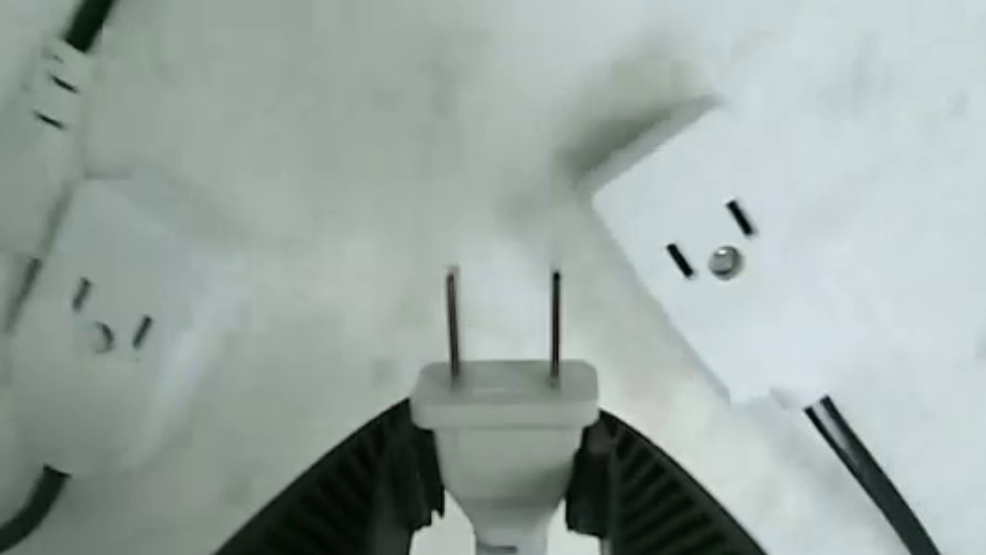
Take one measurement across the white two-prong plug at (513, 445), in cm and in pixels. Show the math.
True span ≈ 2.5 cm
Edge pixels: (411, 414), (572, 463)
Span in the image = √((572 − 411)² + (463 − 414)²) = 168 px
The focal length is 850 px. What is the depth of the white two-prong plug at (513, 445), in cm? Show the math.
Distance = focal length × true span ÷ span in the image = 850 × 2.5 ÷ 168 = 12.6 cm
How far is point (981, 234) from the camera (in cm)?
15.9
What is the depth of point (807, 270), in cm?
16.2
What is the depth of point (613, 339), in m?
0.166
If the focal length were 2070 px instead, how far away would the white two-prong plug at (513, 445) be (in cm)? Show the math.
Distance = focal length × true span ÷ span in the image = 2070 × 2.5 ÷ 168 = 30.8 cm
